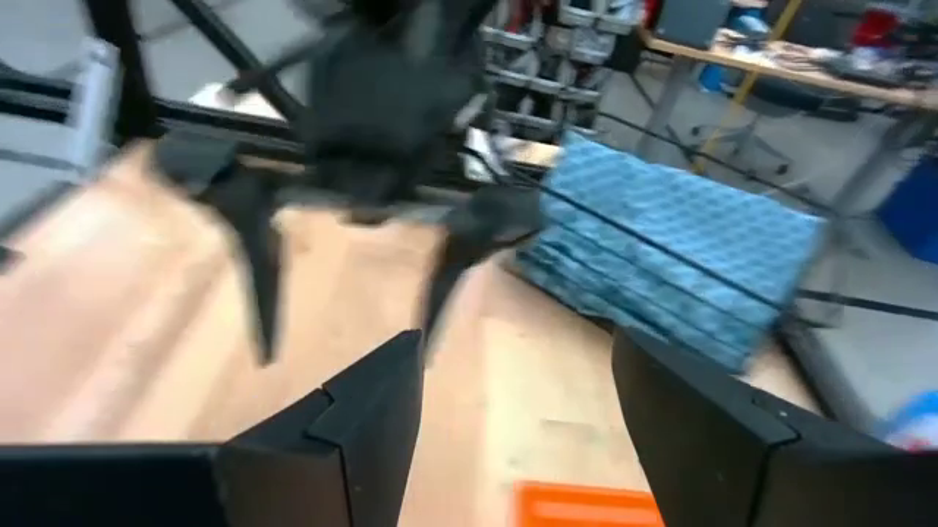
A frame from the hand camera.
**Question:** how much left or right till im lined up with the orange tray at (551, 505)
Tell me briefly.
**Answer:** Looks like 3.4 centimeters to the right.

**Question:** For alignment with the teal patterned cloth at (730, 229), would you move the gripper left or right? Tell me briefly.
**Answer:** My answer: right.

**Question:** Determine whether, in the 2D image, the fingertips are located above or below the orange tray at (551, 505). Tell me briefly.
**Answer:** The fingertips appear above the orange tray at (551, 505) in the 2D image.

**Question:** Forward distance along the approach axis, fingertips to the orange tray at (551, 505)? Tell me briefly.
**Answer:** Something like 10.2 centimeters.

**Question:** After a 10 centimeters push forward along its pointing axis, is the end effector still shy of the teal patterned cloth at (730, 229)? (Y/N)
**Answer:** Y

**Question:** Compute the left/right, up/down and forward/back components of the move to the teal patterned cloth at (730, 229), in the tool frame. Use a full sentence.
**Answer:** Move the gripper 24.3 centimeters to the right, 7.2 centimeters down and 34.9 centimeters forward.

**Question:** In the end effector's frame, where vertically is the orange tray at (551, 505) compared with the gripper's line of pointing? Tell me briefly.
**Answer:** 16.0 centimeters down relative to the gripper axis.

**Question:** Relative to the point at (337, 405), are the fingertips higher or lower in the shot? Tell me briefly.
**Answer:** In the shot, the fingertips appear higher than the point at (337, 405).

